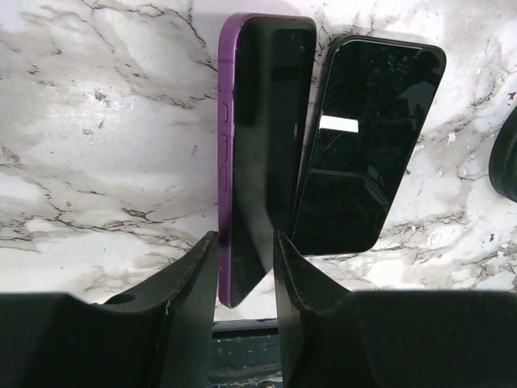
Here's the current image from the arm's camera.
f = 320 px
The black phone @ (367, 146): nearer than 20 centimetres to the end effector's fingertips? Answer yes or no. yes
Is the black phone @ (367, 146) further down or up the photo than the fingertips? up
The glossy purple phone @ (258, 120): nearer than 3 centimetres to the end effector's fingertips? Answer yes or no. no
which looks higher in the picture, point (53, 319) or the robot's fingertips the robot's fingertips
